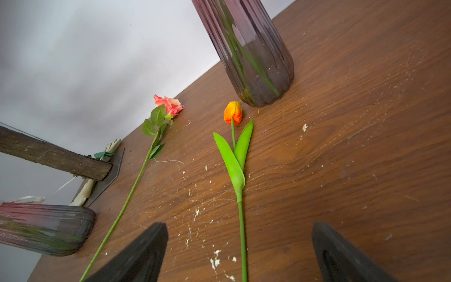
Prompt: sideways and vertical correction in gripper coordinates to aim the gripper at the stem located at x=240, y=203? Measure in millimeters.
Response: Move the gripper 5 millimeters right and 66 millimeters down.

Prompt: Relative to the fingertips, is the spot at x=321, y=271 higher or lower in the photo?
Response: The spot at x=321, y=271 is lower in the photo.

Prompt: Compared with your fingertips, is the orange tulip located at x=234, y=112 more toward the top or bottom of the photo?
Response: The orange tulip located at x=234, y=112 is closer to the top edge than the fingertips.

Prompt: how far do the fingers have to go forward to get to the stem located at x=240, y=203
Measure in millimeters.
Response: Around 85 millimeters to go.

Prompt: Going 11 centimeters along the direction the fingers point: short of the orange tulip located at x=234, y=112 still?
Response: Yes.

